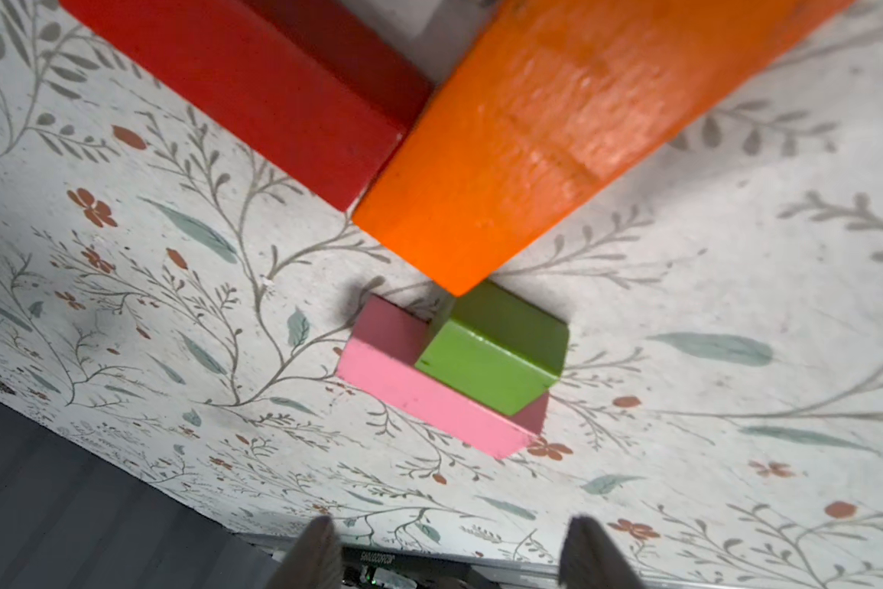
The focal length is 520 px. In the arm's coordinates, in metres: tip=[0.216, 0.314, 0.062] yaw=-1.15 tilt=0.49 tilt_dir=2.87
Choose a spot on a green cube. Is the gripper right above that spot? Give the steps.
Green cube: pixel (494, 352)
Where the gripper would land: (523, 341)
Error right in the picture: about -0.006 m
Error up in the picture: about -0.003 m
Picture right, in the arm's axes = (cos(yaw), sin(yaw)) = (cos(-1.15), sin(-1.15)) = (0.408, -0.913)
Picture up, in the arm's axes = (-sin(yaw), cos(yaw)) = (0.913, 0.408)
Move = error right * picture right + error up * picture up = -0.006 * (0.408, -0.913) + (-0.003) * (0.913, 0.408) = (-0.005, 0.004) m
Goal = tip + move = (0.216, 0.314) + (-0.005, 0.004) = (0.211, 0.318) m
Distance to move = sqrt((-0.005)^2 + 0.004^2) = 0.006 m
Lined up (within 0.02 m)? 0.006 < 0.02, so yes
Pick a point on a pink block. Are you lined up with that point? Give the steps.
Pink block: pixel (387, 343)
Where the gripper would land: (523, 341)
Error right in the picture: about -0.037 m
Error up in the picture: about -0.019 m
Picture right, in the arm's axes = (cos(yaw), sin(yaw)) = (cos(-1.15), sin(-1.15)) = (0.408, -0.913)
Picture up, in the arm's axes = (-sin(yaw), cos(yaw)) = (0.913, 0.408)
Move = error right * picture right + error up * picture up = -0.037 * (0.408, -0.913) + (-0.019) * (0.913, 0.408) = (-0.032, 0.026) m
Goal = tip + move = (0.216, 0.314) + (-0.032, 0.026) = (0.184, 0.340) m
Distance to move = sqrt((-0.032)^2 + 0.026^2) = 0.041 m
Lined up (within 0.02 m)? 0.041 >= 0.02, so no
